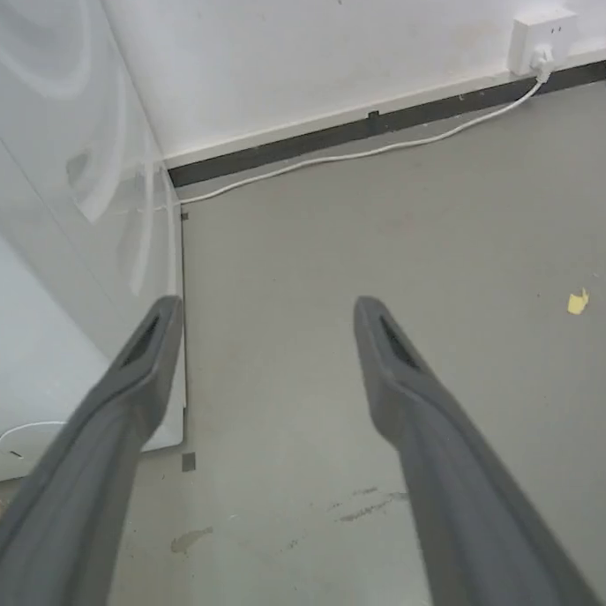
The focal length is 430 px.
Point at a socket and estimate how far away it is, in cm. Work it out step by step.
Position in the image: (546, 26)
Opposite edges: (510, 47), (577, 34)
Span in the image = sqrt((577 - 510)^2 + (47 - 34)^2) = 68 px
Actual span ≈ 11.4 cm
Distance from the camera = focal length * actual span / span in the image = 430 * 11.4 / 68 = 72.1 cm
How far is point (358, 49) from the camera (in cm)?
71.4
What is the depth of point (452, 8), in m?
0.687
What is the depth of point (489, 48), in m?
0.745
